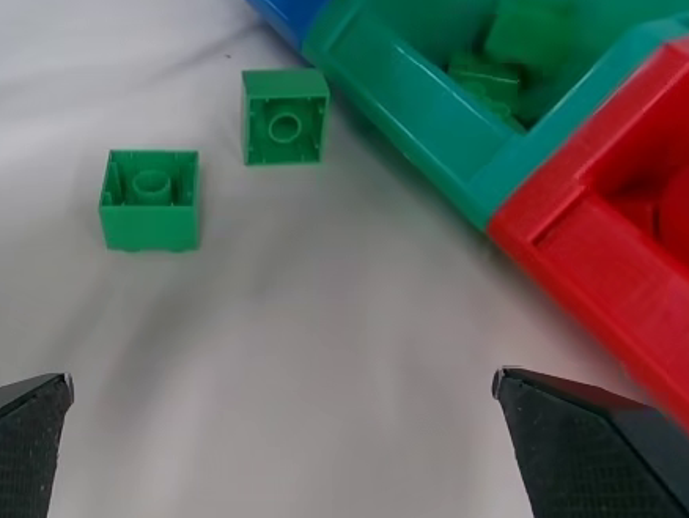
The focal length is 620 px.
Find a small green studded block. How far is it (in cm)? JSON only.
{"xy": [285, 98], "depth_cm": 24.2}
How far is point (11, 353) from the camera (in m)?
0.206
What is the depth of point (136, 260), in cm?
23.2
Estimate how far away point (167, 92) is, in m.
0.302
